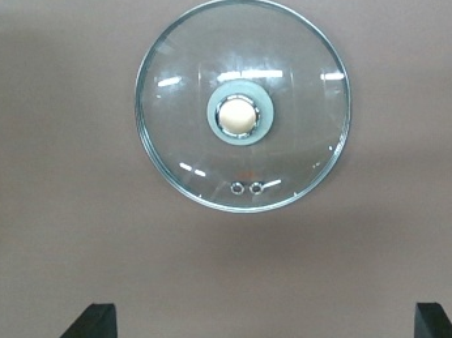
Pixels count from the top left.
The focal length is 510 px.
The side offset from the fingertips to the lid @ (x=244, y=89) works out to five centimetres to the left.
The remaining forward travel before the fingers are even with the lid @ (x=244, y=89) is thirty-seven centimetres.
